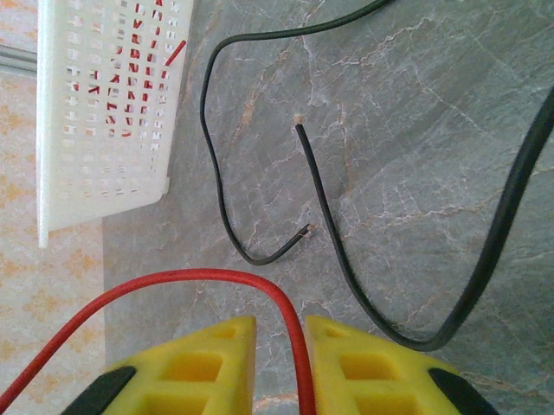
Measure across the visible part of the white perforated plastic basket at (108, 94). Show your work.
Physical span ≈ 10.5 cm
Edges: (37, 123), (173, 123)
Span in the image = 173 - 37 = 136 px
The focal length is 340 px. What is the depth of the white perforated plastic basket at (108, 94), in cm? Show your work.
Distance from the camera = focal length · physical span / span in the image = 340 · 10.5 / 136 = 26.2 cm
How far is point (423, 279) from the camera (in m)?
0.120
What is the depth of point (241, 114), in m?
0.224
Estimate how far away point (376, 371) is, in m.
0.071
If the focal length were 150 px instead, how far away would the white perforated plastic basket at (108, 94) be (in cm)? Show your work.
Distance from the camera = focal length · physical span / span in the image = 150 · 10.5 / 136 = 11.6 cm
